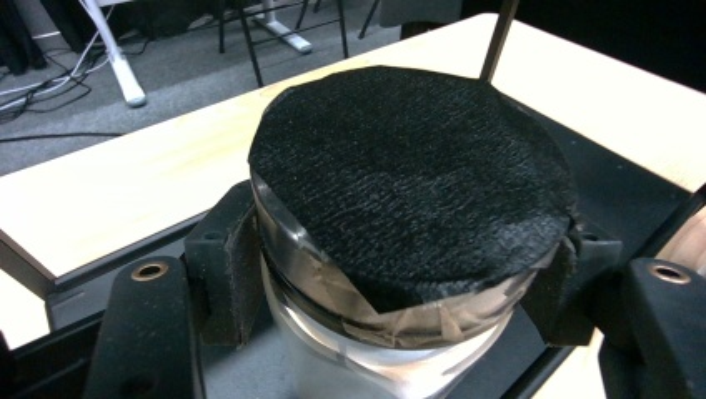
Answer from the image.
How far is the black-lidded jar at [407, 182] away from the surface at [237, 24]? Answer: ~221.6 centimetres
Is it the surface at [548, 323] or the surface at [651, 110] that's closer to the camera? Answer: The surface at [548, 323]
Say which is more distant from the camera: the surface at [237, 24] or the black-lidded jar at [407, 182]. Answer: The surface at [237, 24]
